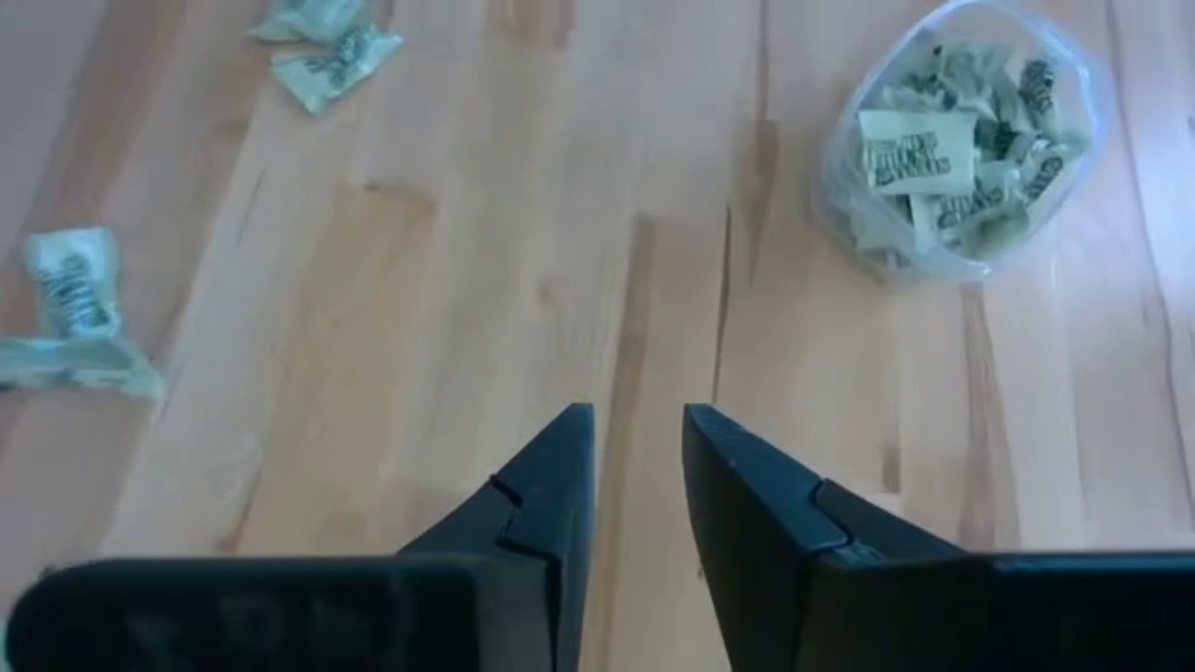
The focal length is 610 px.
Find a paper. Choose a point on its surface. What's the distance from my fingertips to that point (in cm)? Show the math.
Where the fingertips would meet: at (653, 437), depth ≈ 10.9 cm
Paper: at (919, 142), depth ≈ 24.7 cm
Forward = object depth − fingertip depth = 24.7 − 10.9 = 13.8 cm
Right of the fingertips ≈ 12.2 cm
Down from the fingertips ≈ -9.6 cm
Distance = √(forward² + right² + down²) = √(13.8² + 12.2² + (-9.6)²) = 20.8 cm
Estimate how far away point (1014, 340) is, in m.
0.29
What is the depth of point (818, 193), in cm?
29.7
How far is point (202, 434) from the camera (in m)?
0.23
